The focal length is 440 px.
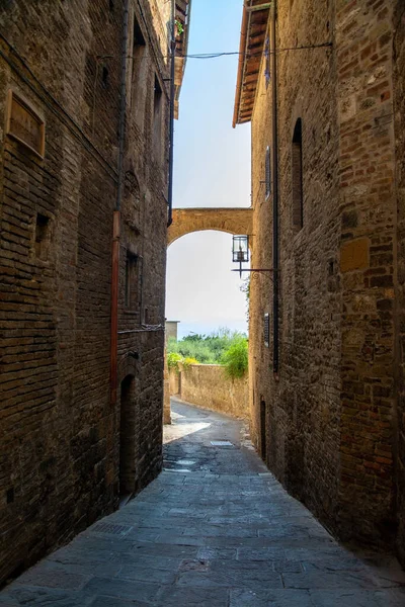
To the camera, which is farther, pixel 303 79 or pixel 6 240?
pixel 303 79

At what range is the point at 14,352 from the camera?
11.7 ft

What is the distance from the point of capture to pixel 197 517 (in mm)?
5719

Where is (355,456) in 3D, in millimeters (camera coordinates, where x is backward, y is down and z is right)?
(-4383, 1528, 1528)

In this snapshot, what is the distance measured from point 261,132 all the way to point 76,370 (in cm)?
1018

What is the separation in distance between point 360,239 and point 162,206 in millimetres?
6110

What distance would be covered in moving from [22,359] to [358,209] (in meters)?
3.49

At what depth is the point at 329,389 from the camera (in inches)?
198

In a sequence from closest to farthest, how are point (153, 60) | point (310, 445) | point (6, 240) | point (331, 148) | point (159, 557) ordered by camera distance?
point (6, 240), point (159, 557), point (331, 148), point (310, 445), point (153, 60)

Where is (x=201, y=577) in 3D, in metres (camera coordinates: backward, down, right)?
(-3.63, 2.26, 0.00)

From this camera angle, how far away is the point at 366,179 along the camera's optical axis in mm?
4422

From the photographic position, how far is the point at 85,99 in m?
5.06

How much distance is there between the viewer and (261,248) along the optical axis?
13.1 meters

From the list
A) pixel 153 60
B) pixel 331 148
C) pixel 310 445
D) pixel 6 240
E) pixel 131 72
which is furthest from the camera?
pixel 153 60

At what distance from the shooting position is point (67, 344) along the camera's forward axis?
15.2ft

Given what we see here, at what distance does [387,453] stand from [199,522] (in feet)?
8.43

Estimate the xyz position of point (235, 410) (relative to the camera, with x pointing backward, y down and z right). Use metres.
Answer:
(-21.77, 5.28, 1.63)

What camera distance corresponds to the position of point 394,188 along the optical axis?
4180 millimetres

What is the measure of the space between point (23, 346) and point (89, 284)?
1710mm

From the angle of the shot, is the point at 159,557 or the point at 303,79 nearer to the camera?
the point at 159,557

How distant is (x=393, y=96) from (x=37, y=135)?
334 centimetres

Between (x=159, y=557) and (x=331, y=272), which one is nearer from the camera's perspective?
(x=159, y=557)

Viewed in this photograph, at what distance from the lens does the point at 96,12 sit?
17.7 ft
